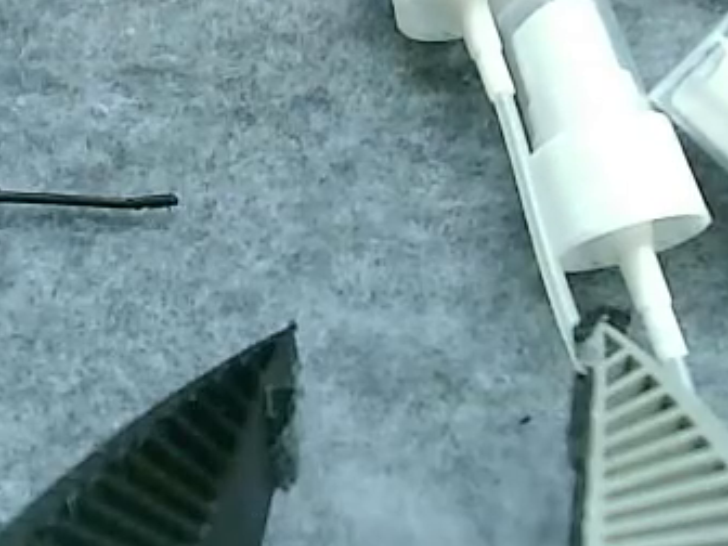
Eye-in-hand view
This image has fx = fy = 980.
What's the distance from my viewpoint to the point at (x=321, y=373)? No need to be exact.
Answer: 16 centimetres
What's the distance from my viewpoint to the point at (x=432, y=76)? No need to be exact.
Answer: 17 centimetres
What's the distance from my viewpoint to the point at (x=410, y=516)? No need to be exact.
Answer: 15 centimetres
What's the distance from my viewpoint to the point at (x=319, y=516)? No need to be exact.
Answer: 15 centimetres
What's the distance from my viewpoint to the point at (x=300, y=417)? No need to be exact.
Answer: 16 centimetres
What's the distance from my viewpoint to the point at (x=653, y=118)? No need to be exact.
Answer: 14 centimetres
